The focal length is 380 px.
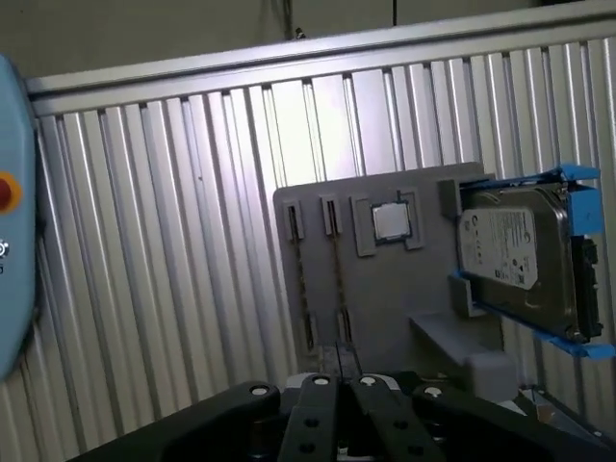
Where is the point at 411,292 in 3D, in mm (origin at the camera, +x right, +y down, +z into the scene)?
(101, 55, 372)

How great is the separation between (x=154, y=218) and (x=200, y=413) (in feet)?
1.002

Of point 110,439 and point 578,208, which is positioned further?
point 110,439

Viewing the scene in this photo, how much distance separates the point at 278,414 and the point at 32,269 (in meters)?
0.341

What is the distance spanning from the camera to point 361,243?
0.358 meters

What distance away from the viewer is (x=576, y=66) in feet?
1.223

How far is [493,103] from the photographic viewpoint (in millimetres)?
374

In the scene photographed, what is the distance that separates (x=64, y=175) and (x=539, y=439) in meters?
0.410

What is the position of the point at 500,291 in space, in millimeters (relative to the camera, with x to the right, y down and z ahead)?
(154, 45, 303)

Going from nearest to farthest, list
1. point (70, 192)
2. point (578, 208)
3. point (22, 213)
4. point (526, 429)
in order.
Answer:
point (526, 429)
point (578, 208)
point (22, 213)
point (70, 192)

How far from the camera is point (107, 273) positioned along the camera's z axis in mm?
369

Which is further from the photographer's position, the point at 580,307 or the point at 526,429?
the point at 580,307

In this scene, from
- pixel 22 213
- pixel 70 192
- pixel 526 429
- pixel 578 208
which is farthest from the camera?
pixel 70 192

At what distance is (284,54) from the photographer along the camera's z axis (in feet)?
1.175

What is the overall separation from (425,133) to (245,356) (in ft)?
0.929

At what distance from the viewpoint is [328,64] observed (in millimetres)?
362

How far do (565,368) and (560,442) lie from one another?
391 millimetres

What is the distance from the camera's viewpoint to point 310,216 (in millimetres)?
361

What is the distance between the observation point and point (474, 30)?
363 mm

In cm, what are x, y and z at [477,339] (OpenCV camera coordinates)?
(17.0, 10.4, 38.0)

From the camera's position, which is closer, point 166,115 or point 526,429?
point 526,429

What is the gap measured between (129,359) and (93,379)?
0.041 metres

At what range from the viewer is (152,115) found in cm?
35.9
